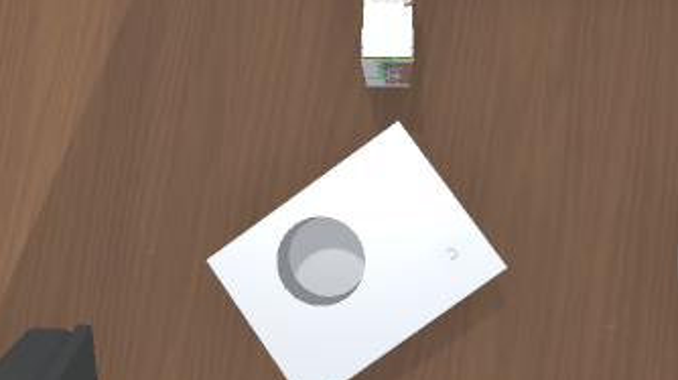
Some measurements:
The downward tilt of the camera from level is 85°.
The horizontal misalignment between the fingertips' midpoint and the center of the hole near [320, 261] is 1.4 inches.
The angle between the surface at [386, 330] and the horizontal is 0°.
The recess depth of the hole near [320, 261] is 1.6 inches.
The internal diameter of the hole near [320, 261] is 1.6 inches.
